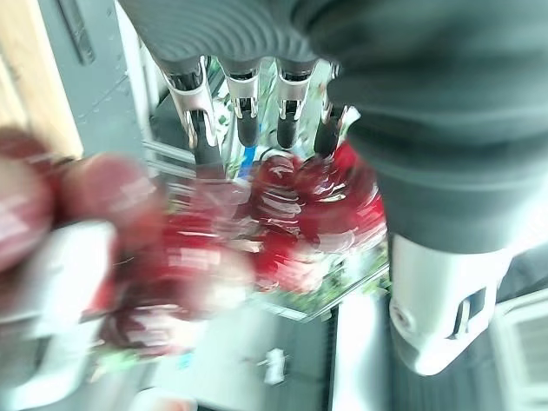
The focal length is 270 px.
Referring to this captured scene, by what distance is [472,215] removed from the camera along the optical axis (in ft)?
0.212

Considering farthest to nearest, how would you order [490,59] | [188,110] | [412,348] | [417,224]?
[188,110] > [412,348] > [417,224] > [490,59]

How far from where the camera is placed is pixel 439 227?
0.070 m

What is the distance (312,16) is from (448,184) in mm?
47

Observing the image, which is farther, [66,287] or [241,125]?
[241,125]

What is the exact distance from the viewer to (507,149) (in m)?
0.055

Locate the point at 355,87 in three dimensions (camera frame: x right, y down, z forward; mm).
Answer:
(18, -26, 62)

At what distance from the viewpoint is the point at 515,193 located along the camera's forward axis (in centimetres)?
6.0

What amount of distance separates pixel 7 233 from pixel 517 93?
5.13 inches

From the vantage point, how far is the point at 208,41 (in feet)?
0.259

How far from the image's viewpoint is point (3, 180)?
8.7 centimetres

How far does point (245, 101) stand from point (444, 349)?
0.164 m

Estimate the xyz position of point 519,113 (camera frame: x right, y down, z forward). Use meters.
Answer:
(0.044, -0.016, 0.049)

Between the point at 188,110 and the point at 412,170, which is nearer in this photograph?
the point at 412,170

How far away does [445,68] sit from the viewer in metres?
0.048

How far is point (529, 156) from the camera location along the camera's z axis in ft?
0.180

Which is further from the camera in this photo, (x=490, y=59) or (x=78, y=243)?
(x=78, y=243)

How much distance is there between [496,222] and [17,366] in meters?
0.155

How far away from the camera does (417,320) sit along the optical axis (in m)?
0.093

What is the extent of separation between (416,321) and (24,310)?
5.24 inches

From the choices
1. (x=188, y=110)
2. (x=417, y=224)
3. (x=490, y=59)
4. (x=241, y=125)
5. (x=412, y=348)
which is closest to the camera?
(x=490, y=59)

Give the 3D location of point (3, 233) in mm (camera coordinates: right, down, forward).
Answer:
(-81, 8, 82)
